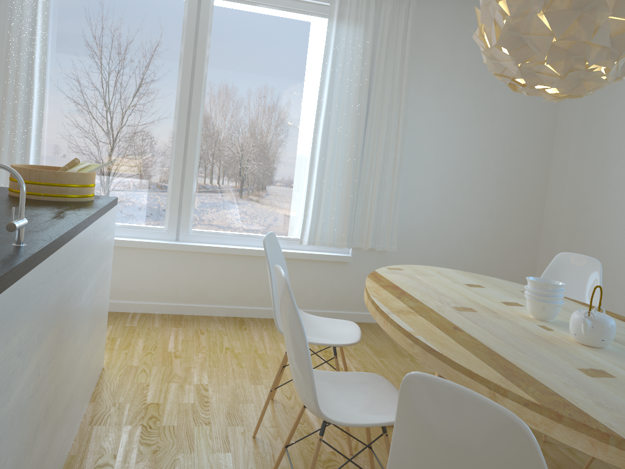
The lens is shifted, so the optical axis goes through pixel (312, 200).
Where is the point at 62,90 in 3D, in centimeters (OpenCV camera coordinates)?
(-178, -78, 385)

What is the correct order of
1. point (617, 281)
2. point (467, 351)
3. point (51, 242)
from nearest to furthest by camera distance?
point (51, 242)
point (467, 351)
point (617, 281)

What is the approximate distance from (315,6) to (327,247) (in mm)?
1880

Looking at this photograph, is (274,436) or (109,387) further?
(109,387)

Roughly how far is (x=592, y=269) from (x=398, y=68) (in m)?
2.06

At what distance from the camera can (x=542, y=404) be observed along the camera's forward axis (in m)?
1.34

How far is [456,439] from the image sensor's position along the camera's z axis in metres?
0.95

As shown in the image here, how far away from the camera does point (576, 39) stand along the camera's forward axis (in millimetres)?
1763

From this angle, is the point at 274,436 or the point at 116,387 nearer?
the point at 274,436

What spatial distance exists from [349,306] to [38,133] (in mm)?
2643

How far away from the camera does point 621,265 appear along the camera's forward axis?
3.82 meters

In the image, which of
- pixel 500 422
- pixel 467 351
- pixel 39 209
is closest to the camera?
pixel 500 422

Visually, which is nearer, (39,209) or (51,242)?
(51,242)

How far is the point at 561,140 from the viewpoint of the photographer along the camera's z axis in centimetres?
456

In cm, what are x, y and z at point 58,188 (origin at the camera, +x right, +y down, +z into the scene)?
(-116, -5, 248)

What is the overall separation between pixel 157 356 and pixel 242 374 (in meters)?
0.53

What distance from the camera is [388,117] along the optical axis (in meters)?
4.23

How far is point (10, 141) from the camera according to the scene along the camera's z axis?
3.64m

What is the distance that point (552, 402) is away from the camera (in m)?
1.36

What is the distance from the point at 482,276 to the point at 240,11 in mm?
2595

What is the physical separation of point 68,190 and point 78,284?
2.15 feet

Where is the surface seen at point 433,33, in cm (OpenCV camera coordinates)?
(97, -133, 432)

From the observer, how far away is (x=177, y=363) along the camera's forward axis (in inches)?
124
